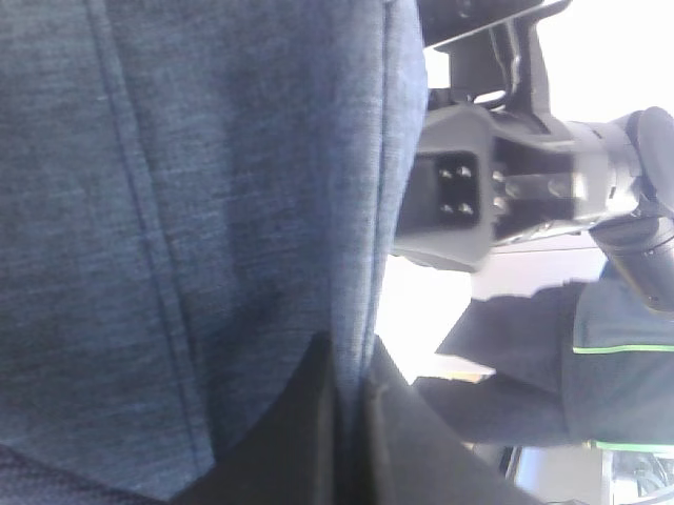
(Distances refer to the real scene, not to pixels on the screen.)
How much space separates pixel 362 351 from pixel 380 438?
0.090 feet

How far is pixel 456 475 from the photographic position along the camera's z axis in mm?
67

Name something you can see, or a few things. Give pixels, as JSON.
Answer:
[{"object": "fabric", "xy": [212, 210]}]

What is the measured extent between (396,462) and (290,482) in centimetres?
1.5

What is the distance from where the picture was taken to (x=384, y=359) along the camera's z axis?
4.02 inches

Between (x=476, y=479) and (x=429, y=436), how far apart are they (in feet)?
0.04

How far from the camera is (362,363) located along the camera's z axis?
0.10m

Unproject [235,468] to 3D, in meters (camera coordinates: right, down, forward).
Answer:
(-0.013, 0.031, 0.068)

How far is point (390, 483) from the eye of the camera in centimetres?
6.5

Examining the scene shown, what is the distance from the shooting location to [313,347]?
0.353ft

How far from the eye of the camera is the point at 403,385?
0.09m

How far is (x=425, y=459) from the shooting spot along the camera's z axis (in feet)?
0.23

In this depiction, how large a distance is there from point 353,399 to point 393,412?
0.02 meters

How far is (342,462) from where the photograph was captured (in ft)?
0.31

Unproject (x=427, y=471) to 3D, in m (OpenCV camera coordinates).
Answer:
(0.012, 0.031, 0.067)
